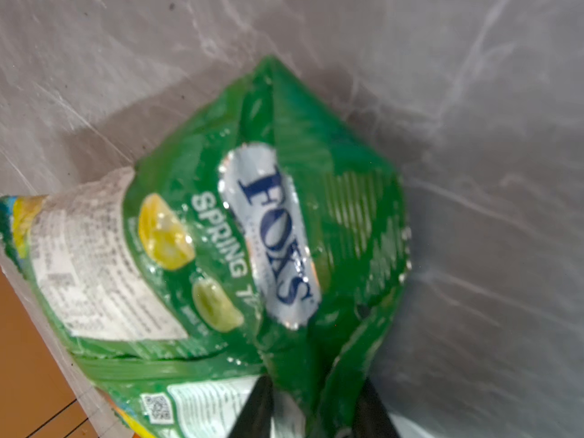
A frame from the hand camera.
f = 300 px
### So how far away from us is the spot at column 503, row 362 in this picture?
The camera is 6.5 centimetres from the spot at column 503, row 362.

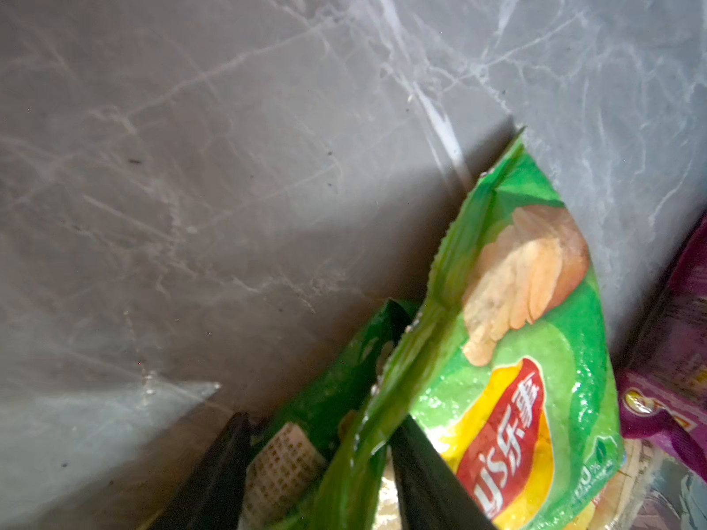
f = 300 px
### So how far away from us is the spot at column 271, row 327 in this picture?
The camera is 10.1 centimetres from the spot at column 271, row 327.

